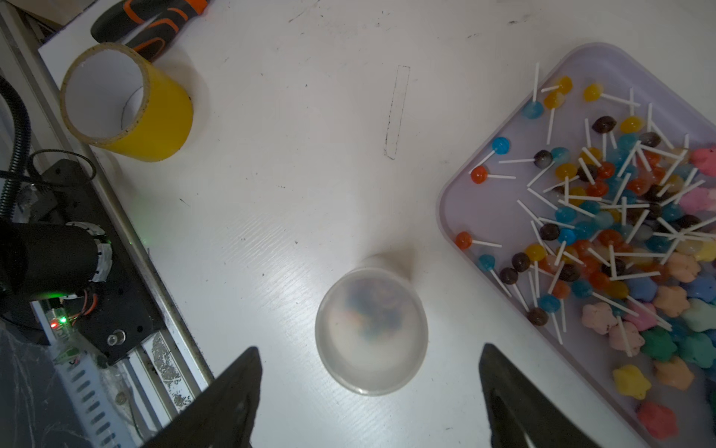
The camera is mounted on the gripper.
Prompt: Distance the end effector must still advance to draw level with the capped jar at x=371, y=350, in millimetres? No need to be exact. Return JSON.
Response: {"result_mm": 18}

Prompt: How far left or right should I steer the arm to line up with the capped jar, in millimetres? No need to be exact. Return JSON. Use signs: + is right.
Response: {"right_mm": 3}

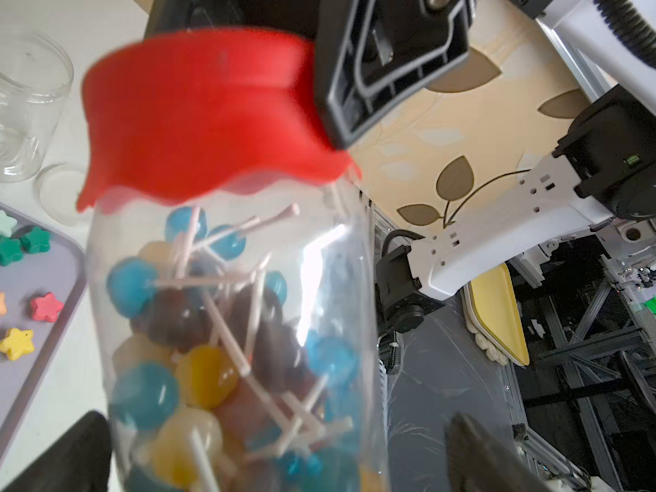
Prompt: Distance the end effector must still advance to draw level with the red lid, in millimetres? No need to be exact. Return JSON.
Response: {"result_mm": 15}

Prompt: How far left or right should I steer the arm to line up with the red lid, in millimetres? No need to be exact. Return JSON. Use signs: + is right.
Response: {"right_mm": -16}

